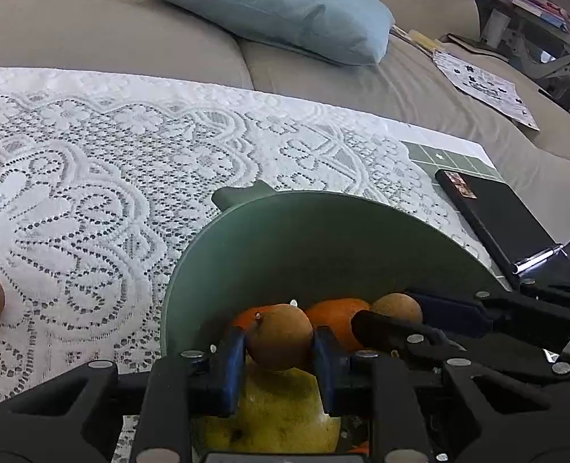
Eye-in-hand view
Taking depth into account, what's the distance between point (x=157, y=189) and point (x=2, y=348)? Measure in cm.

17.6 cm

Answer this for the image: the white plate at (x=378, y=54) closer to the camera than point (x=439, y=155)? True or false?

white plate not found

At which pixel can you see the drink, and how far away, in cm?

no drink in this image

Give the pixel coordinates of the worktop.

(x=55, y=153)

